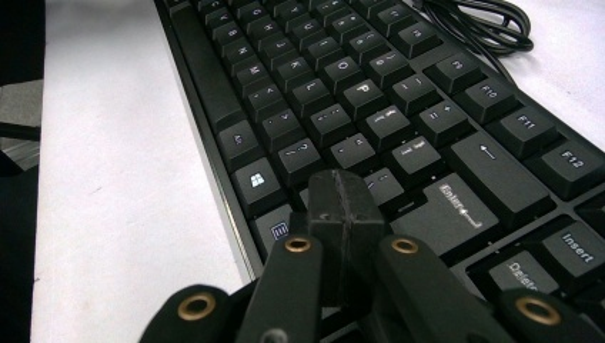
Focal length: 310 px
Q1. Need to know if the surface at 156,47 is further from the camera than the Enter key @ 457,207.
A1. Yes

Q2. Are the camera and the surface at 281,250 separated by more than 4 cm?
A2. Yes

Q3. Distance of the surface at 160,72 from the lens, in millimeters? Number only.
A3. 201

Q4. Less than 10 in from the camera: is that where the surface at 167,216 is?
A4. Yes

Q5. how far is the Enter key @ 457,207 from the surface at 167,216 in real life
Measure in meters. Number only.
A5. 0.121

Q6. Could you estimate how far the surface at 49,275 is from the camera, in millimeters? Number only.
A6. 138

